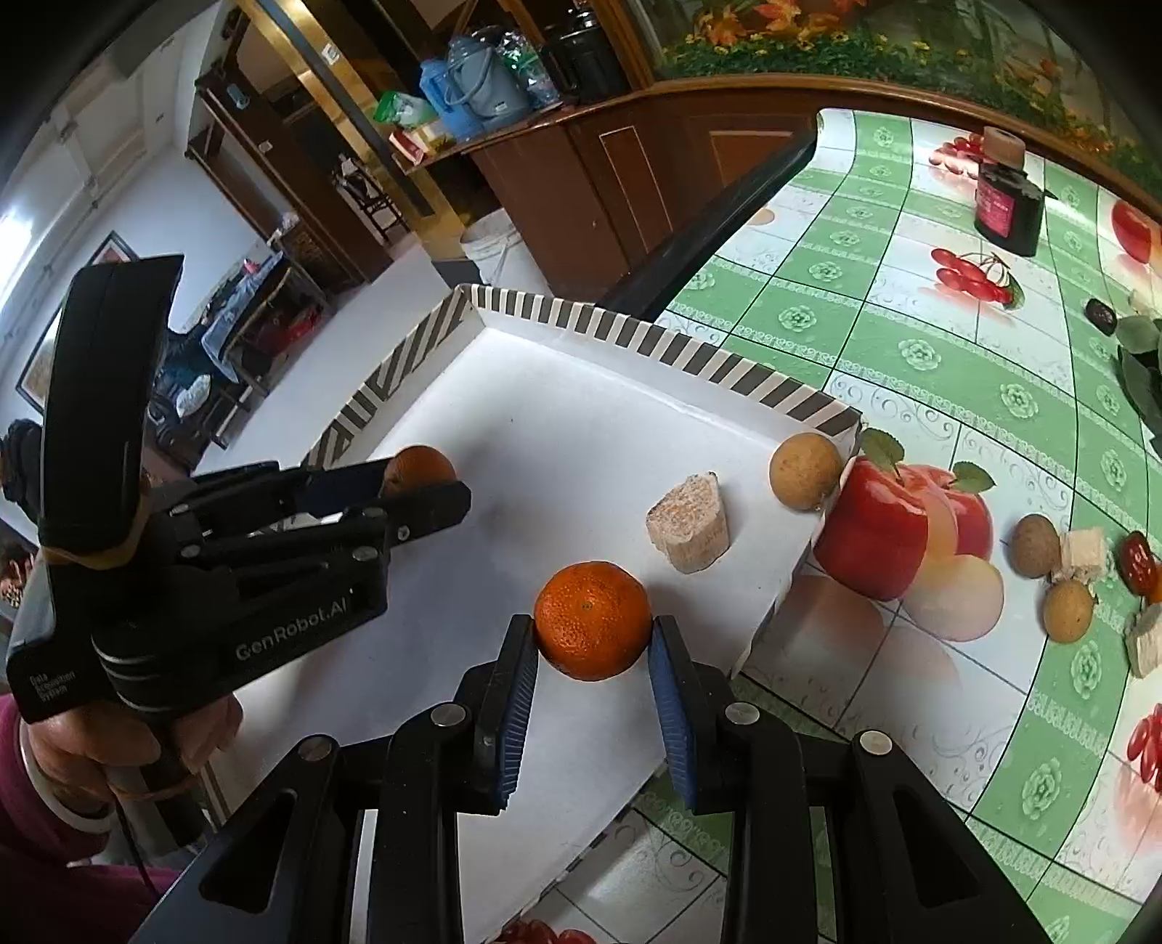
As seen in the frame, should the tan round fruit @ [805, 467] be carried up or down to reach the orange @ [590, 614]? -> Down.
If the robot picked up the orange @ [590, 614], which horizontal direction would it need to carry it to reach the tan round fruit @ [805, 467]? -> Right.
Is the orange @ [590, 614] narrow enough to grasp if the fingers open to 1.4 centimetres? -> Nope.
